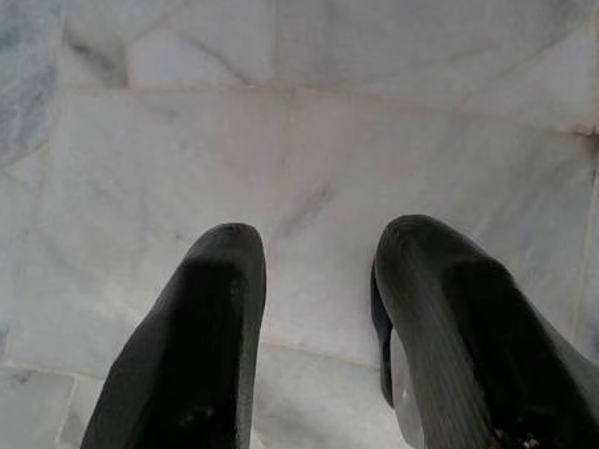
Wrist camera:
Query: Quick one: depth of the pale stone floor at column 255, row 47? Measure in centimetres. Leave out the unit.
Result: 66.8
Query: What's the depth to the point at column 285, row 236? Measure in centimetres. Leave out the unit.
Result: 66.4
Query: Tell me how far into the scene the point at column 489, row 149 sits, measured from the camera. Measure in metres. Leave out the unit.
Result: 0.639
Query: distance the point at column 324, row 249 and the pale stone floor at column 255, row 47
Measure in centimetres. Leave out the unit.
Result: 26.7
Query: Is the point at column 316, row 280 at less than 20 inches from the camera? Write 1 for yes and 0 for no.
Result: 0
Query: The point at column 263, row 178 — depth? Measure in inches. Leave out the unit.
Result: 26.3
